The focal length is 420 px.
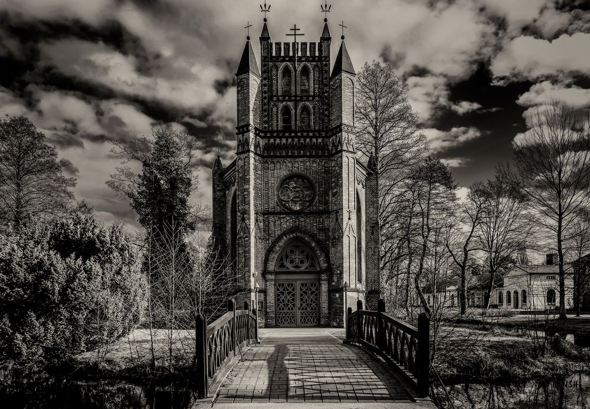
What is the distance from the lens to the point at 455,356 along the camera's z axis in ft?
41.7

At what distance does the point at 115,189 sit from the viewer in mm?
26109

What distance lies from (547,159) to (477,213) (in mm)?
5992

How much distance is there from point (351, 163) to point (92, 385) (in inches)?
554

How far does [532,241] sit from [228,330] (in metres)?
23.9

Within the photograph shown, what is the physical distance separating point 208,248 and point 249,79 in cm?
860

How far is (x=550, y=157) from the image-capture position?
78.6 ft

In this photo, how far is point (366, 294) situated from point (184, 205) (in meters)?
12.0

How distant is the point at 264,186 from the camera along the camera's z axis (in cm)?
2064

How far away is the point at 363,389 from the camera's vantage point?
7035 mm

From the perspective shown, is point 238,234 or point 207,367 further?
point 238,234

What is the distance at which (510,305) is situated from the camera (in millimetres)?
55250

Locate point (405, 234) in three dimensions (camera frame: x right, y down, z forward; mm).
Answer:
(6851, 1827, 26156)

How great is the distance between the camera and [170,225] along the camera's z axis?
24.5 metres

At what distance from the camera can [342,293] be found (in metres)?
19.2

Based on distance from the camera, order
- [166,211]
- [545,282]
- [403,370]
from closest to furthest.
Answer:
[403,370] → [166,211] → [545,282]

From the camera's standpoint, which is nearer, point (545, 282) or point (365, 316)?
point (365, 316)

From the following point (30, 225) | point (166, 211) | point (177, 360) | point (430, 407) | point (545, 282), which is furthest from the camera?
point (545, 282)

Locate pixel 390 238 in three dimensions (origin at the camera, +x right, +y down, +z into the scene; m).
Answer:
(6.14, 2.19, 27.06)

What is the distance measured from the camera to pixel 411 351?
7387 mm

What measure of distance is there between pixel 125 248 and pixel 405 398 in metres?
13.3

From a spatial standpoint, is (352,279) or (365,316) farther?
(352,279)

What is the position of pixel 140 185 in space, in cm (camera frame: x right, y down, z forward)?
(-946, -115, 2580)
